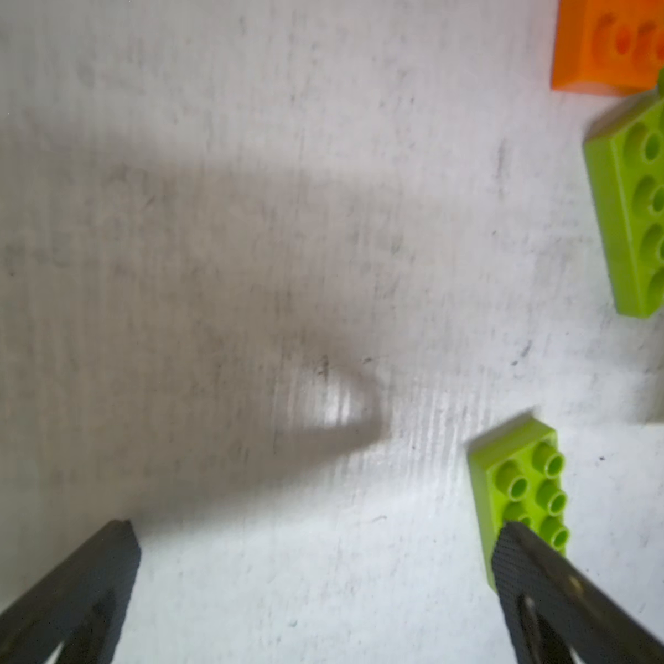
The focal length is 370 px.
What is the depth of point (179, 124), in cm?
8.1
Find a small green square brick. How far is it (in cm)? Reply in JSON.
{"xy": [515, 462], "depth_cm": 12.6}
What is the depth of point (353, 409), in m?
0.112
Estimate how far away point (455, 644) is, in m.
0.152
